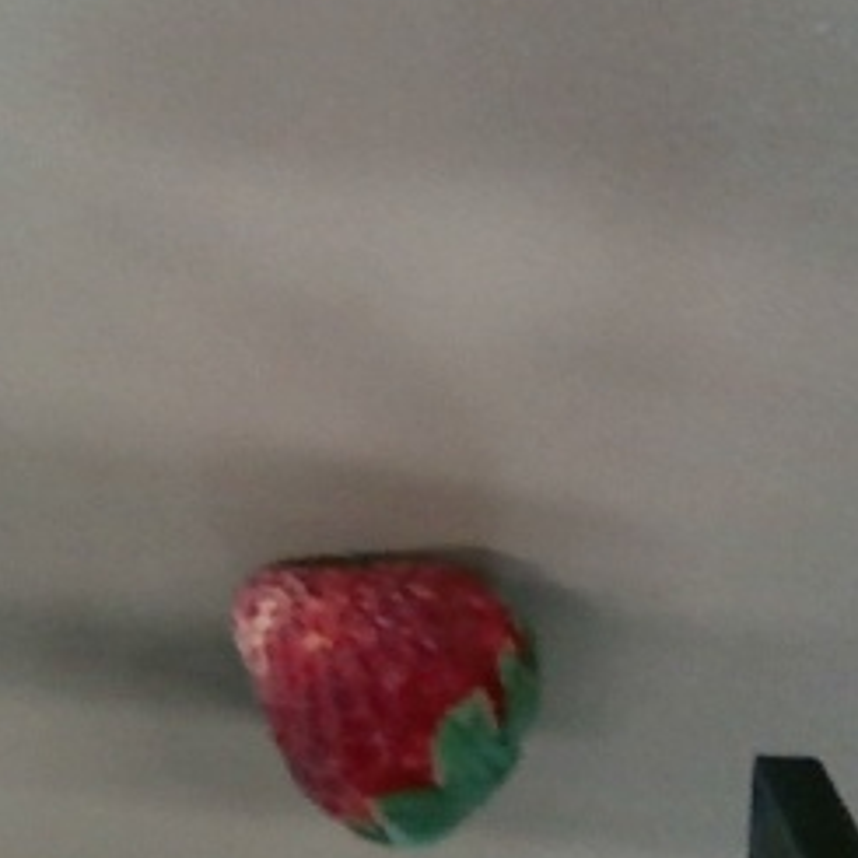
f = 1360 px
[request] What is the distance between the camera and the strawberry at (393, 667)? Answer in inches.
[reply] Approximately 5.8 inches
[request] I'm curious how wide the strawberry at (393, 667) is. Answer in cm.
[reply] Approximately 3.0 centimeters
